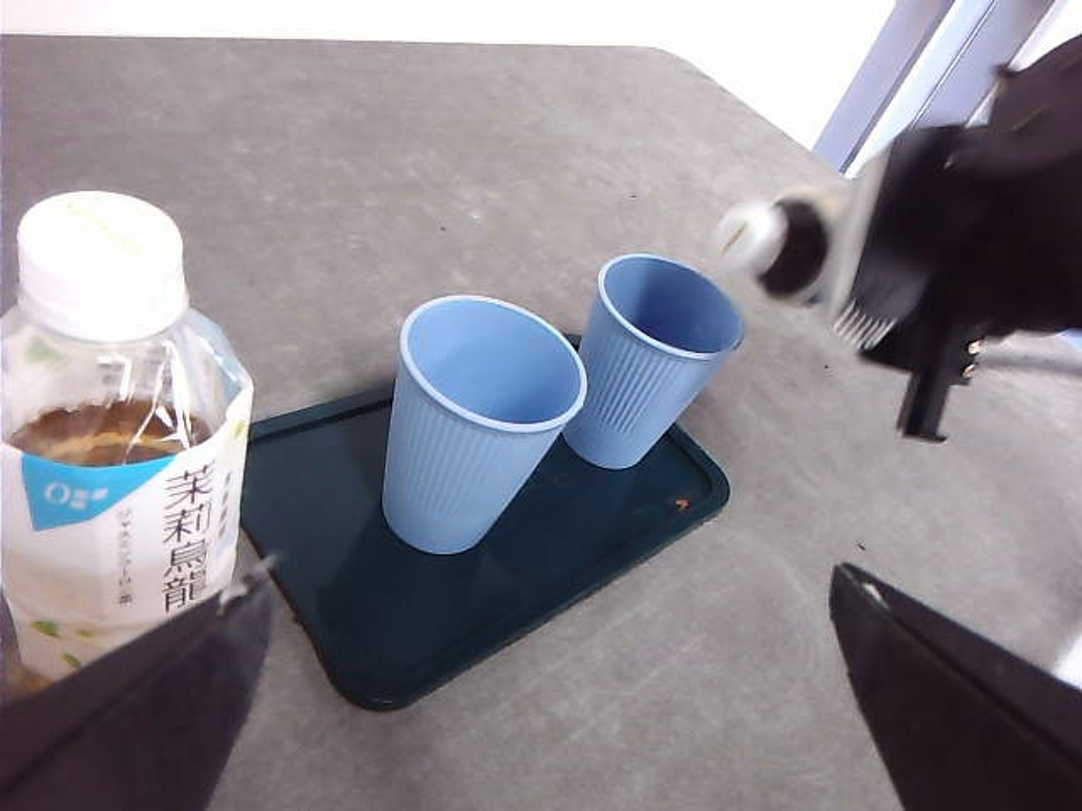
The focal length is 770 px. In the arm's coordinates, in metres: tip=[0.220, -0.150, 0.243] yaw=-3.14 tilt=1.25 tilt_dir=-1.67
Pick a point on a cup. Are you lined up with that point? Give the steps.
Cup: pixel (491, 384)
Going straight down, the gripper lands: below the picture
Offset right in the picture ≈ 0.005 m
Offset up in the picture ≈ 0.223 m
Picture right, in the arm's axes = (cos(yaw), sin(yaw)) = (cos(-3.14), sin(-3.14)) = (-1.000, -0.002)
Picture up, in the arm's axes = (-sin(yaw), cos(yaw)) = (0.002, -1.000)
Move = offset right × picture right + offset up × picture up = 0.005 × (-1.000, -0.002) + 0.223 × (0.002, -1.000) = (-0.005, -0.223) m
New position = tip + move = (0.220, -0.150) + (-0.005, -0.223) = (0.215, -0.373) m
Length of the move = √((-0.005)² + (-0.223)²) = 0.223 m
Lined up (within 0.02 m)? 0.223 ≥ 0.02, so no
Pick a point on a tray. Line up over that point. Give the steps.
Tray: pixel (396, 617)
Going straight down, the gripper lands: below the picture
Offset right in the picture ≈ -0.017 m
Offset up in the picture ≈ 0.132 m
Picture right, in the arm's axes = (cos(yaw), sin(yaw)) = (cos(-3.14), sin(-3.14)) = (-1.000, -0.002)
Picture up, in the arm's axes = (-sin(yaw), cos(yaw)) = (0.002, -1.000)
Move = offset right × picture right + offset up × picture up = -0.017 × (-1.000, -0.002) + 0.132 × (0.002, -1.000) = (0.017, -0.132) m
New position = tip + move = (0.220, -0.150) + (0.017, -0.132) = (0.237, -0.282) m
Length of the move = √(0.017² + (-0.132)²) = 0.133 m
Lined up before moving (within 0.02 m)? 0.133 ≥ 0.02, so no
